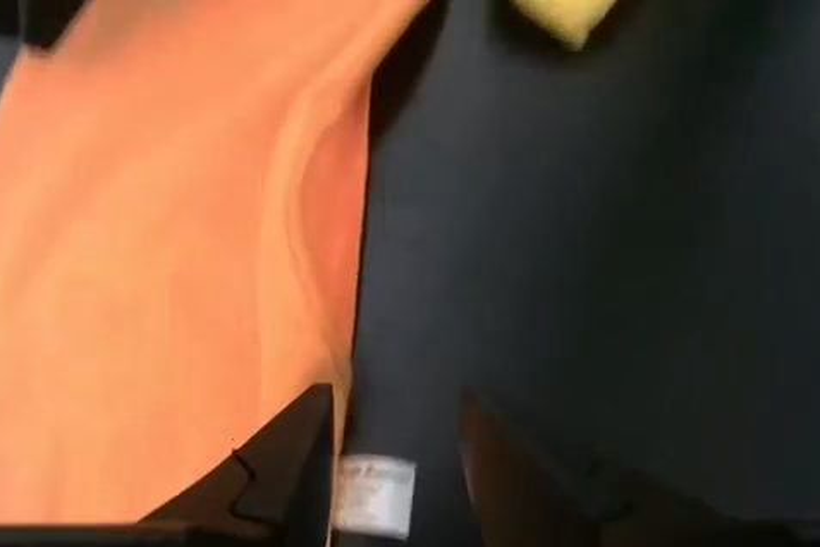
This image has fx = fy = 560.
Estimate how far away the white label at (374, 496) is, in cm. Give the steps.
True span ≈ 2.5 cm
Edges: (370, 536), (379, 456)
Span in the image = sqrt((379 - 370)^2 + (536 - 456)^2) = 81 px
Depth = focal length * true span / span in the image = 560 * 2.5 / 81 = 17.3 cm
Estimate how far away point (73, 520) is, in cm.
18.0
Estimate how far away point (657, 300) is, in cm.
19.0
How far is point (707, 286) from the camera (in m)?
0.189
